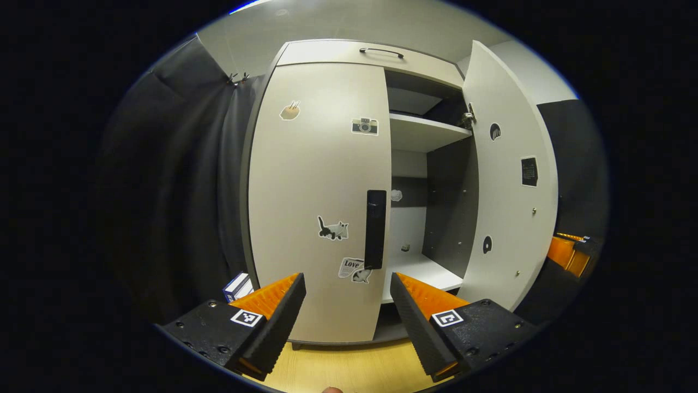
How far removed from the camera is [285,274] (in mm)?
295

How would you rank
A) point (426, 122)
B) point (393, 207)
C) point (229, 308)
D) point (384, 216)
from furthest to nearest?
point (393, 207)
point (426, 122)
point (384, 216)
point (229, 308)

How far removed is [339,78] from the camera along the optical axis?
0.276 m

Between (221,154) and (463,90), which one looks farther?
(221,154)

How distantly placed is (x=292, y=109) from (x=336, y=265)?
1.110ft

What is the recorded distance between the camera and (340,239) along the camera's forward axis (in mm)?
298

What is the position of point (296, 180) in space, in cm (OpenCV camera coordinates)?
(-9.0, -3.6, 28.5)

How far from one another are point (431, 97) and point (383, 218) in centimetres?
46.6

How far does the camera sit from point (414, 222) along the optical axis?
23.41 inches

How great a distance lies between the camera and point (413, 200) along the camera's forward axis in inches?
23.11

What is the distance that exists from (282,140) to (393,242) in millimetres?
511

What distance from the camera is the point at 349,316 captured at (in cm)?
31.5

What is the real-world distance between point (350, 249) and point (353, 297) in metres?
0.132

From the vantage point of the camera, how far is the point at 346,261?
0.302 meters

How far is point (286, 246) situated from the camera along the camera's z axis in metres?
0.291

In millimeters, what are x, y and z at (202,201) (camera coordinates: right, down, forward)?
(-629, 10, 548)

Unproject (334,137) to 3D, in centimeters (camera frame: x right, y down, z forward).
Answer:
(-2.7, -12.0, 28.4)

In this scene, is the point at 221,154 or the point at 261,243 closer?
the point at 261,243

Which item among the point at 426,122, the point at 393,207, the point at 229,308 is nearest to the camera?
the point at 229,308

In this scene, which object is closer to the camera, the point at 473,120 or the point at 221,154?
the point at 473,120

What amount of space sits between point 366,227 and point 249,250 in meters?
0.225

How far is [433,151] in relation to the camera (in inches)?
21.28

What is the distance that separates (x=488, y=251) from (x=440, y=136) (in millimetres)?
354
